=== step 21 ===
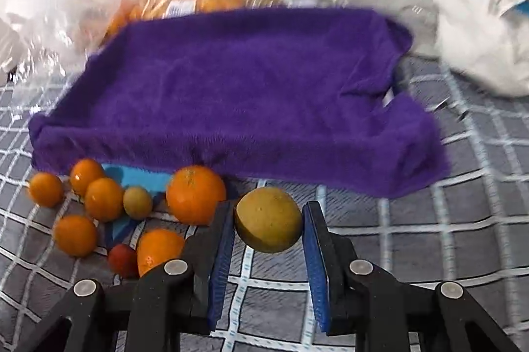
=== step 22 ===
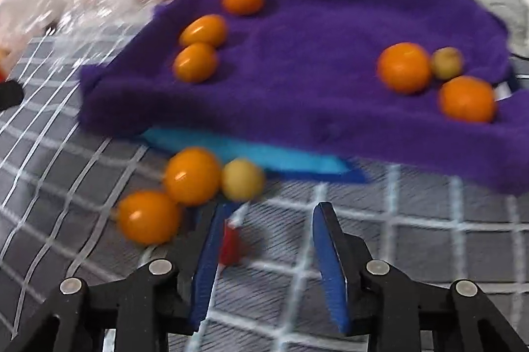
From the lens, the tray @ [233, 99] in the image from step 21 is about 27.4 centimeters away.
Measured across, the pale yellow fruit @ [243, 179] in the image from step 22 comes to 2.5 centimeters.
